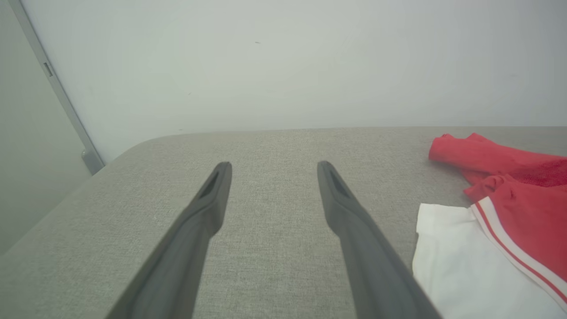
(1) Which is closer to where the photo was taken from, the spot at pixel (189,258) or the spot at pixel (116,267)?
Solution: the spot at pixel (189,258)
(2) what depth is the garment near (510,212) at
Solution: approximately 19.9 centimeters
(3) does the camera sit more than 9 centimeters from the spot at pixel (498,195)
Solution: yep
